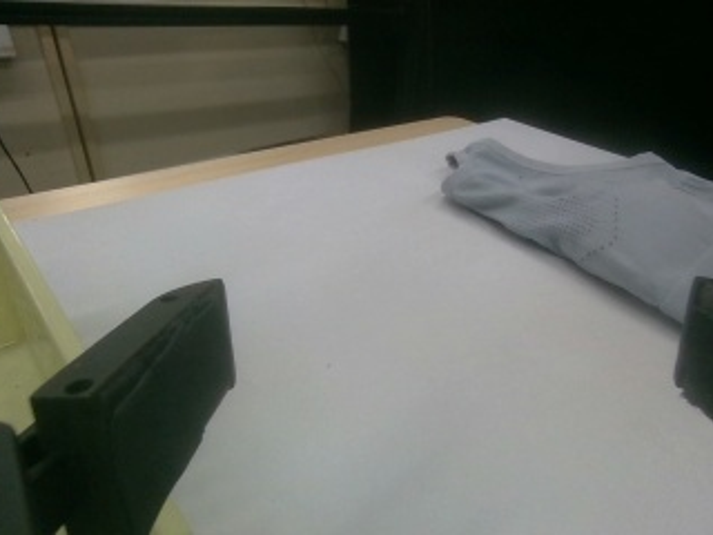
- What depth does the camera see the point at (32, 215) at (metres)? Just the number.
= 0.438
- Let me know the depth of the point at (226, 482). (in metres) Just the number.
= 0.206
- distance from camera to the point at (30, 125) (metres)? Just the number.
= 1.324
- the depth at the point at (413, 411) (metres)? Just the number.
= 0.240
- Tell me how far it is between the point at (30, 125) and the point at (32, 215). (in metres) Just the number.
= 1.096
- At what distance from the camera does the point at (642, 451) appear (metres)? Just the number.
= 0.221
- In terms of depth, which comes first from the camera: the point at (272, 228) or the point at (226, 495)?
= point at (226, 495)
